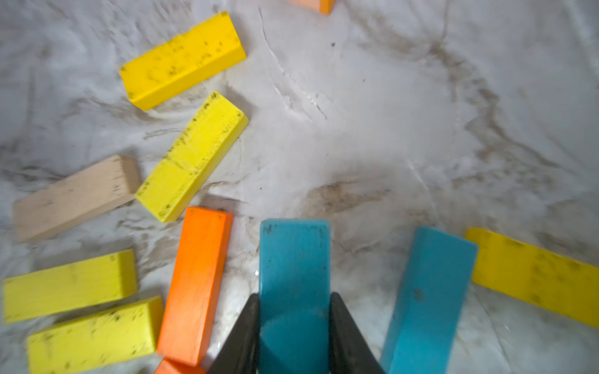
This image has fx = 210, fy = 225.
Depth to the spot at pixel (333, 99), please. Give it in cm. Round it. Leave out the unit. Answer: 15
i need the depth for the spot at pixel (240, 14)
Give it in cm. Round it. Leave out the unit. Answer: 17
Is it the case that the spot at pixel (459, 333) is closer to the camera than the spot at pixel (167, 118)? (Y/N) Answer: Y
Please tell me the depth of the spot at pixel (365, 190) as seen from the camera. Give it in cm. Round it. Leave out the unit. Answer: 14
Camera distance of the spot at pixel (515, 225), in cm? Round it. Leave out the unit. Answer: 13
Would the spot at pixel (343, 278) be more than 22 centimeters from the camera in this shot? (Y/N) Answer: N
